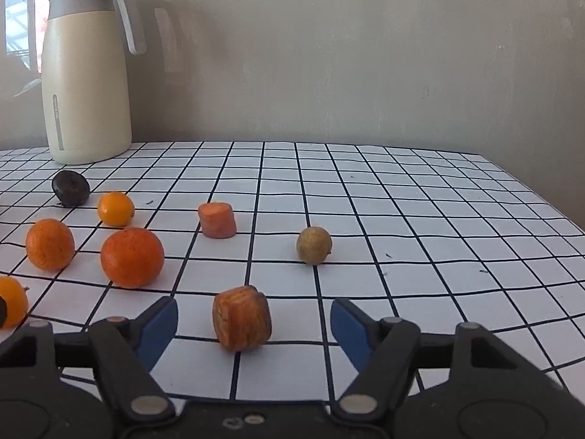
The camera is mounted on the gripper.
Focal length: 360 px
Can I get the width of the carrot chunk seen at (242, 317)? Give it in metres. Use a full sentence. The true width of the carrot chunk seen at (242, 317) is 0.03 metres.
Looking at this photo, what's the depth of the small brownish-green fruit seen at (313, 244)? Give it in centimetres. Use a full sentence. Along the camera's viewing axis, the small brownish-green fruit seen at (313, 244) is 24 centimetres out.
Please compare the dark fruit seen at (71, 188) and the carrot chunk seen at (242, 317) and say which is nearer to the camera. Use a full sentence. Of the dark fruit seen at (71, 188) and the carrot chunk seen at (242, 317), the camera is closer to the carrot chunk.
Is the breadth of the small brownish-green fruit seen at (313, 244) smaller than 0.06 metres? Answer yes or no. Yes
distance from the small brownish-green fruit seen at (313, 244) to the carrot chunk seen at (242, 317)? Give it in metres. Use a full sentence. The real-world distance between the small brownish-green fruit seen at (313, 244) and the carrot chunk seen at (242, 317) is approximately 0.09 metres.
